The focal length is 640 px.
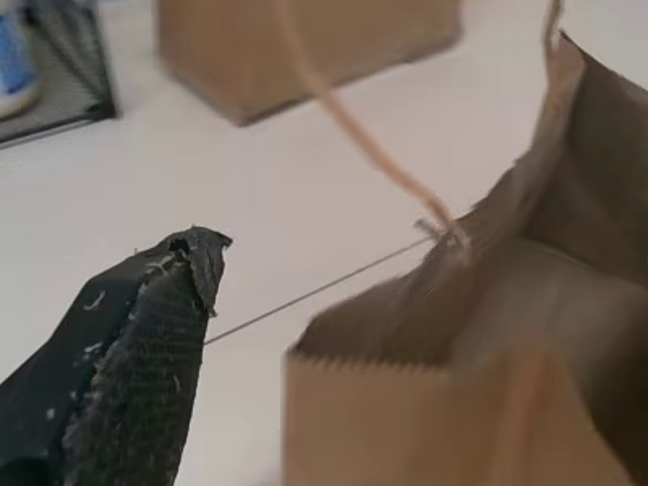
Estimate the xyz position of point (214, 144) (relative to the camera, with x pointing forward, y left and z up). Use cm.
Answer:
(41.5, 7.0, 6.3)

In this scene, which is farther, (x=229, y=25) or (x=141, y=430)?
(x=229, y=25)

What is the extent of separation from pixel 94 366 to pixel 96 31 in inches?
15.70

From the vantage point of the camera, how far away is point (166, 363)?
82 mm

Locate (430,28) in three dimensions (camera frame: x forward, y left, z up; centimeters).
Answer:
(49.2, -8.4, 17.1)

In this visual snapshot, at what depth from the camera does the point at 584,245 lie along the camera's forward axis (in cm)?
27.4

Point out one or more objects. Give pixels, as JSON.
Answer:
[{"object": "bag", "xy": [562, 342]}]

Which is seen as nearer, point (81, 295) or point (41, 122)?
point (81, 295)

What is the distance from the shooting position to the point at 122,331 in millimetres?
71

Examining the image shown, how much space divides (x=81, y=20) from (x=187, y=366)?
0.398m

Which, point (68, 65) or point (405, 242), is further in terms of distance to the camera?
point (68, 65)

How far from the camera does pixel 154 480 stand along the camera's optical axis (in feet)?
0.256

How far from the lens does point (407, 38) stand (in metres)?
0.484

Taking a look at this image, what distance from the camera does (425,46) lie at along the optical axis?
50.0 centimetres

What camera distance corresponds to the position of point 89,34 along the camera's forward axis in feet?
1.380

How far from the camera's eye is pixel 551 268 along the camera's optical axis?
0.274 m

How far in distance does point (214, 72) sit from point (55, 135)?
109 mm

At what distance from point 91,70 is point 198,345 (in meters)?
0.399
